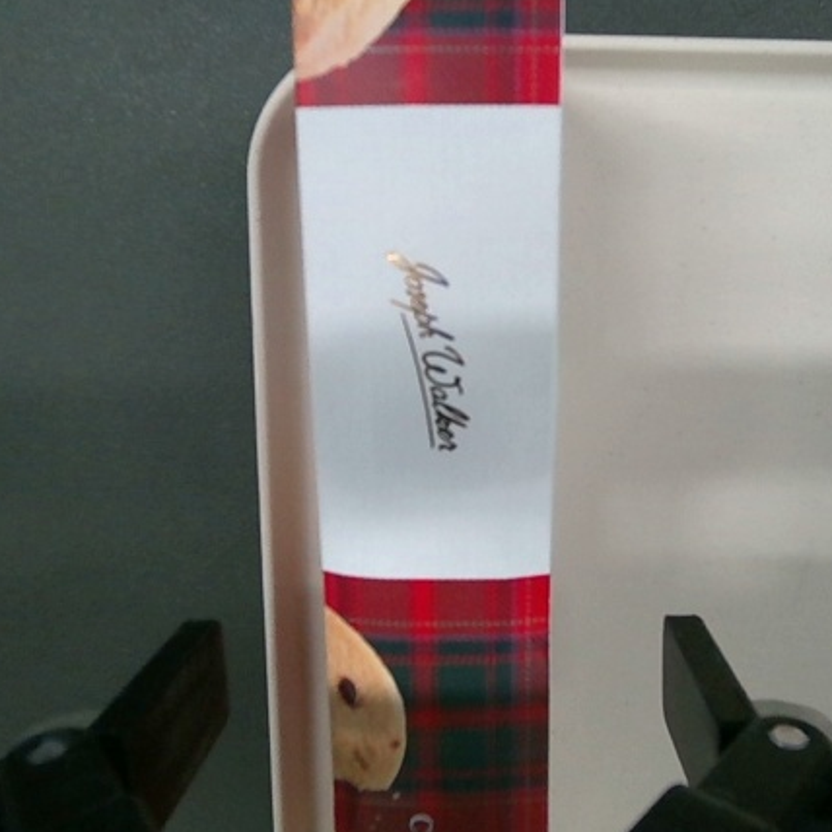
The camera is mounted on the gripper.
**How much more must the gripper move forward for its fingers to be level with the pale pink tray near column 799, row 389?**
About 42 mm

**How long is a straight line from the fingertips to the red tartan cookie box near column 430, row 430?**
About 66 mm

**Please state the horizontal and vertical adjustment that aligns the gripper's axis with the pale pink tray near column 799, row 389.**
93 mm to the right and 43 mm up

